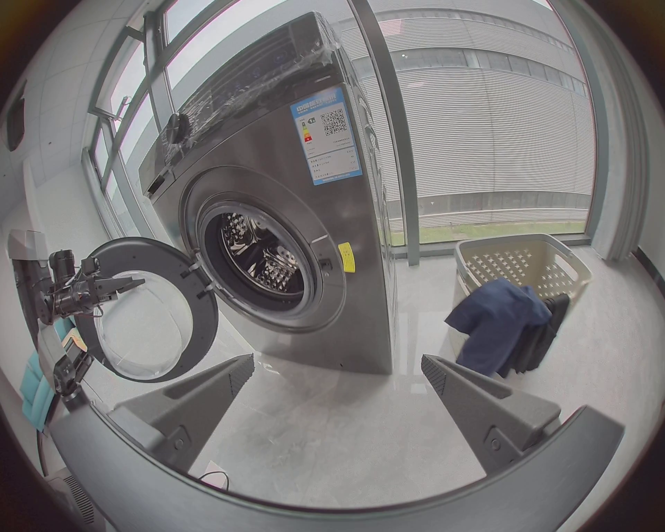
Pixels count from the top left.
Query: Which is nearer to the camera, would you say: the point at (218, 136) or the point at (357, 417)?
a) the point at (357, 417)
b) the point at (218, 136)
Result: b)
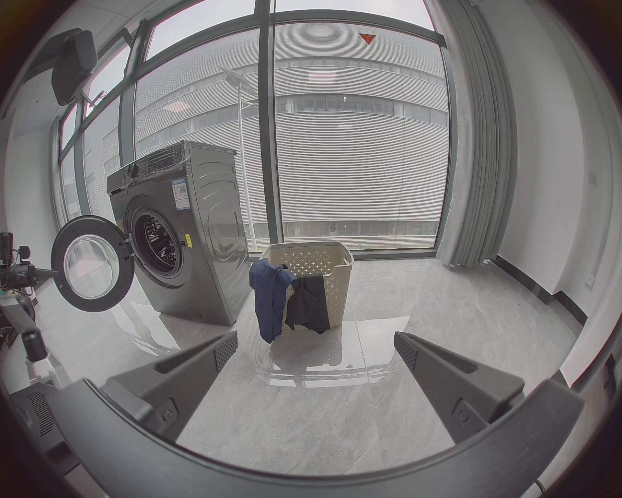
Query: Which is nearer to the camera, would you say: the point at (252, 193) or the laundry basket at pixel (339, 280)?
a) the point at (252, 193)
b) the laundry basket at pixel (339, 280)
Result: b)
